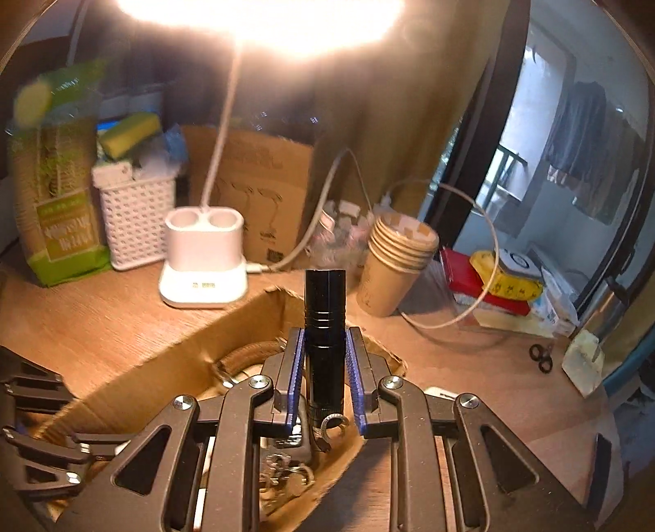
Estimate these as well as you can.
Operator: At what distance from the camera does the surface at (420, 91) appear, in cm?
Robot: 28.1 centimetres from the camera.
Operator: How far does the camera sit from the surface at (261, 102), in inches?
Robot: Maybe 11.2 inches.
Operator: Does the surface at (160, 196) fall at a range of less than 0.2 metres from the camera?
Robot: no
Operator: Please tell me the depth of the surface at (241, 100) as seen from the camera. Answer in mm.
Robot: 282 millimetres or so.
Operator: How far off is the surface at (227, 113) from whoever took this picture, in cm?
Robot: Roughly 18.3 centimetres.
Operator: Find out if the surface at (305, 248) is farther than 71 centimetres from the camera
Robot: no
